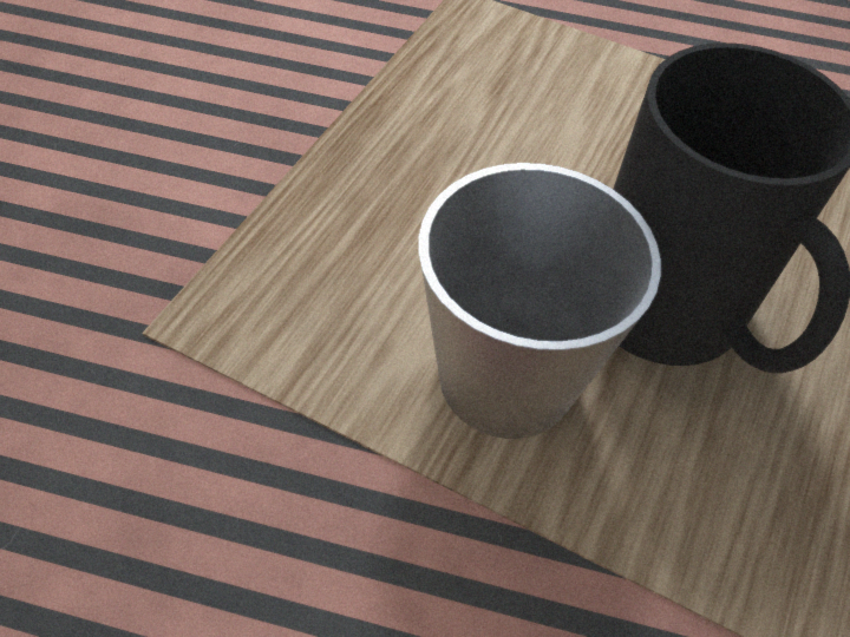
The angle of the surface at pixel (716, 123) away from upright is 0 degrees.
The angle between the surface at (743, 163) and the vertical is 0 degrees.
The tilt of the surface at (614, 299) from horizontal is 81 degrees.
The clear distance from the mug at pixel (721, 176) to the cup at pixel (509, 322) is 1.0 centimetres.
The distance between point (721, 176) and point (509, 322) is 12.3 centimetres.
